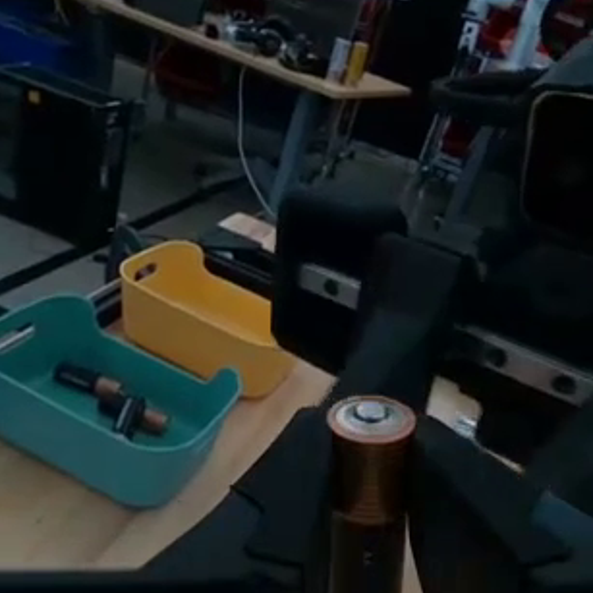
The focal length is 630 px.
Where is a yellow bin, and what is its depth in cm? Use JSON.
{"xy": [196, 319], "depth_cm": 45.8}
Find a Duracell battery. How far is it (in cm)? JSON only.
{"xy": [371, 422], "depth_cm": 9.6}
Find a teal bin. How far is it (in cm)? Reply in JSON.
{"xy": [41, 416], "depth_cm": 35.1}
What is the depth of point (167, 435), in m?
0.425
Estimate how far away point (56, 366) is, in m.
0.440
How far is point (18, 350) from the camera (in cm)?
41.0
